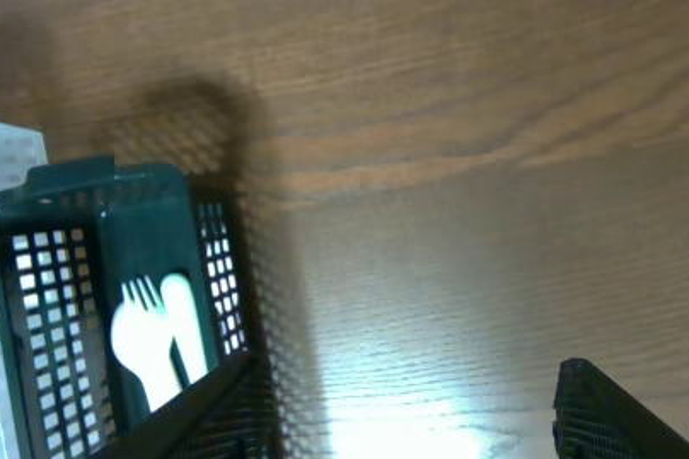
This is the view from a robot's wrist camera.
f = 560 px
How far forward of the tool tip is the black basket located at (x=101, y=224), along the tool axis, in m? Around 0.277 meters forward.
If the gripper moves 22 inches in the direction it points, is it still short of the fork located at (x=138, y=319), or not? no
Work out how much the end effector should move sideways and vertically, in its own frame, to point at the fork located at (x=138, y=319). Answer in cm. Move the gripper 19.1 centimeters left and 16.9 centimeters down.
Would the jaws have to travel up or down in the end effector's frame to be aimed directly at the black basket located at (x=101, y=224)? It's down in the gripper's frame.
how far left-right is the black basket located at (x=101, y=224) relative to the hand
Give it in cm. My estimate is 22.3 centimeters left.
